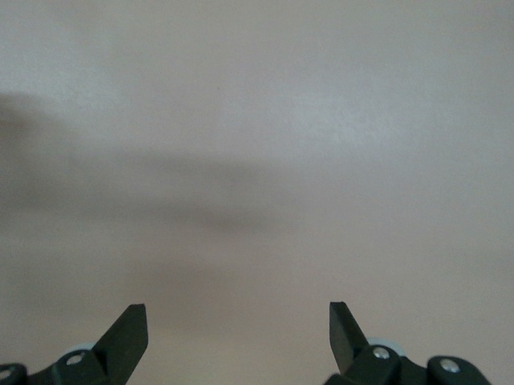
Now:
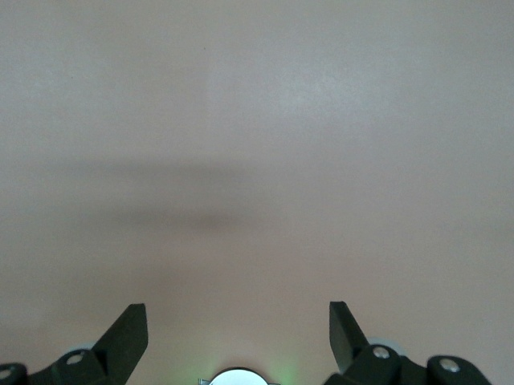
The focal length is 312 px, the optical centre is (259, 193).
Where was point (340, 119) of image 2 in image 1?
[356, 174]
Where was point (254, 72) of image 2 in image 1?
[268, 118]
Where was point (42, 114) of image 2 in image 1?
[45, 141]
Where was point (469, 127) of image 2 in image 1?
[502, 196]
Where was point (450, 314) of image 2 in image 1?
out of view
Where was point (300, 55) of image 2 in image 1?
[319, 104]
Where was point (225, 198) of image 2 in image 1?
[224, 247]
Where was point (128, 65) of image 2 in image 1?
[137, 99]
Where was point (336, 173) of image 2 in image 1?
[348, 232]
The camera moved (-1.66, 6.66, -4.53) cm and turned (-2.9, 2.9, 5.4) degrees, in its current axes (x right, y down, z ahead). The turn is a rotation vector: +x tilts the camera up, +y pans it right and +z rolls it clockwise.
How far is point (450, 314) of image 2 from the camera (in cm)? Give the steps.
In image 1: out of view, so can't triangulate
Depth ≈ 66.4 cm
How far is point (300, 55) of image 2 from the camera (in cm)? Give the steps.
In image 1: (319, 104)
Lens distortion: small
With the camera's turn undone = (319, 104) rotated by (2.9, -2.9, -5.4) degrees = (294, 83)
Shift in y = 83 - 55 = 28 px
Pixels from centre = 83 - 193 = -110 px
Depth = (focal length · move down - pixels from centre · move ahead) / shift = (312 · 6.66 - (-110) · (-4.53)) / 28 = (2077.92 - 498.3) / 28 = 1579.62 / 28 = 56.4 cm
